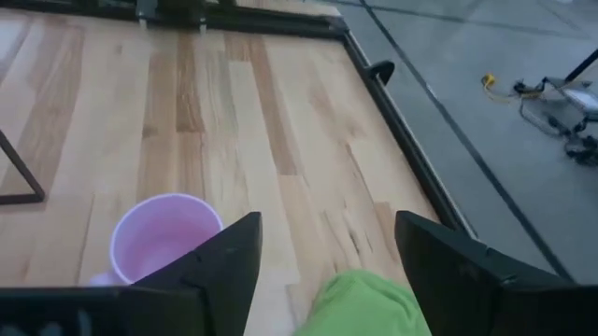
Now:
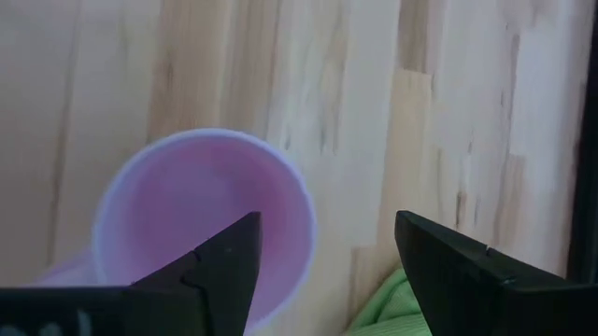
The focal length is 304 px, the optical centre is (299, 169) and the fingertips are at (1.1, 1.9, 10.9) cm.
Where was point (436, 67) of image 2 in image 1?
[303, 170]
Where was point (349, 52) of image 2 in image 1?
[247, 175]
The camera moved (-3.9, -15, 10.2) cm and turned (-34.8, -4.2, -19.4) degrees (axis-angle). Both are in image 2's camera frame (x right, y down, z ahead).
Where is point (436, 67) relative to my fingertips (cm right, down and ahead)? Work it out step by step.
Match in image 1: (303, 170)
Lens distortion: small
Corrected for the turn = (303, 170) rotated by (34.8, 4.2, 19.4) degrees = (365, -31)
Parallax in y = -31 − 67 = -98 px
Pixels from centre = -31 − 169 = -200 px
Depth = (focal length × move down − pixels from centre × move ahead) / parallax = (304 × (-15) − (-200) × 10.2) / (-98) = (-4560 − (-2040)) / (-98) = -2520 / (-98) = 25.7 cm
Right of the camera = (x − centre x) × depth / focal length = (436 − 299) × 25.7 / 304 = 11.6 cm
Down from the camera = (y − centre y) × depth / focal length = (67 − 169) × 25.7 / 304 = -8.6 cm
Offset = (right, down, depth) − fingertips = (11.6, -8.6, 25.7) − (1.1, 1.9, 10.9) = (10.5, -10.5, 14.8) cm
Between the fingers? no
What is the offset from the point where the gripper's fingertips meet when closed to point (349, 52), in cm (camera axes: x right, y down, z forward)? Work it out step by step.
Match in image 1: (247, 175)
Lens distortion: small
Corrected for the turn = (247, 175) rotated by (34.8, 4.2, 19.4) degrees = (299, -48)
Parallax in y = -48 − 52 = -100 px
Pixels from centre = -48 − 169 = -217 px
Depth = (focal length × move down − pixels from centre × move ahead) / parallax = (304 × (-15) − (-217) × 10.2) / (-100) = (-4560 − (-2213.4)) / (-100) = -2346.6 / (-100) = 23.5 cm
Right of the camera = (x − centre x) × depth / focal length = (349 − 299) × 23.5 / 304 = 3.9 cm
Down from the camera = (y − centre y) × depth / focal length = (52 − 169) × 23.5 / 304 = -9.0 cm
Offset = (right, down, depth) − fingertips = (3.9, -9.0, 23.5) − (1.1, 1.9, 10.9) = (2.8, -10.9, 12.6) cm
Between the fingers? no
